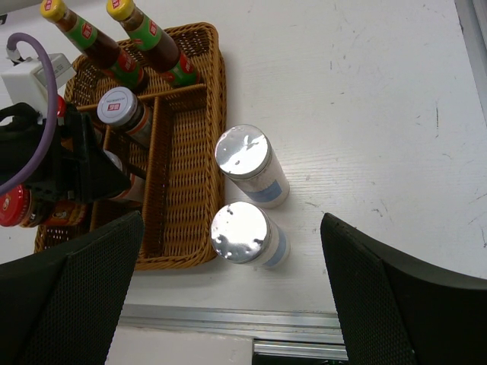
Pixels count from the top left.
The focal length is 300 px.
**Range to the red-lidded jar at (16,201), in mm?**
About 363 mm.

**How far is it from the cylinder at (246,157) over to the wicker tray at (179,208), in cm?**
The distance is about 20.1 cm.

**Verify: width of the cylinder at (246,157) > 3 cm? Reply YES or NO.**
YES

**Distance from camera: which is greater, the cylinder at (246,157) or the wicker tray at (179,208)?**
the wicker tray

